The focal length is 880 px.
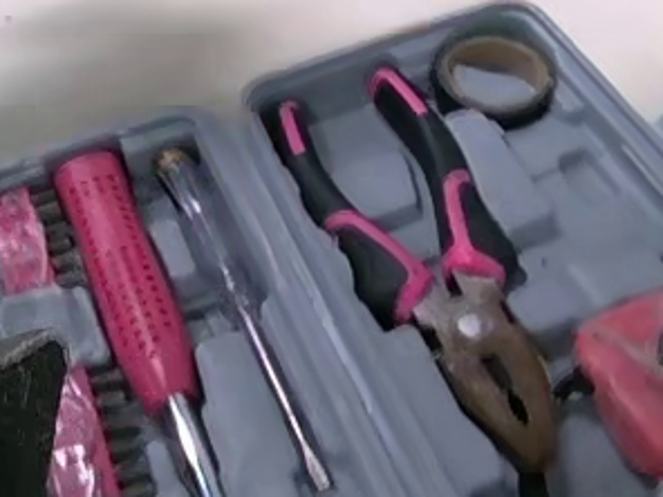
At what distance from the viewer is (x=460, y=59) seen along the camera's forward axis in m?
0.331

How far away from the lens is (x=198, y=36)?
363 millimetres

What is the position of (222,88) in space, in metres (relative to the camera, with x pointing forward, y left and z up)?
(0.344, 0.043, 0.062)

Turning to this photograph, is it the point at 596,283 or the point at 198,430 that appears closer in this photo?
the point at 198,430

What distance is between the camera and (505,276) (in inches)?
10.63

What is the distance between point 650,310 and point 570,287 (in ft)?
0.080

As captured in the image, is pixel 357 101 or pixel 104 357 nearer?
pixel 104 357

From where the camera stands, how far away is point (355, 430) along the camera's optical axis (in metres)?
0.238

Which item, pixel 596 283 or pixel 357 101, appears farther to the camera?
pixel 357 101

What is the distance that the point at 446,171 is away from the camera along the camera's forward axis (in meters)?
0.292

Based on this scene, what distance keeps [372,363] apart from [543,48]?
0.147 meters

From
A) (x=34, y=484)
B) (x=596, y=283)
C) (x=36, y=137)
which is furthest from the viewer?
(x=36, y=137)

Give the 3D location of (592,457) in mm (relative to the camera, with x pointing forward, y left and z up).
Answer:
(240, -71, -57)

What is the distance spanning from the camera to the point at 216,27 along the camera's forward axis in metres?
0.367

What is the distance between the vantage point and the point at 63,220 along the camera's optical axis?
0.967 feet

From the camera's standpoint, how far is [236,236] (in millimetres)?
282

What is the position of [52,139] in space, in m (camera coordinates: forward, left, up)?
(0.333, 0.108, 0.041)

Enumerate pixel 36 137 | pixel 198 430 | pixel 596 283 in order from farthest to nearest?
pixel 36 137, pixel 596 283, pixel 198 430

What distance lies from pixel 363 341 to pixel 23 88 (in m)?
0.189

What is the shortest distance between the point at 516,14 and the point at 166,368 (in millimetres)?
188

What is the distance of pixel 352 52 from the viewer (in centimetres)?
32.3

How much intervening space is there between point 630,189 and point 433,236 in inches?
2.66

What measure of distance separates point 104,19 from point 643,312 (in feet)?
0.821
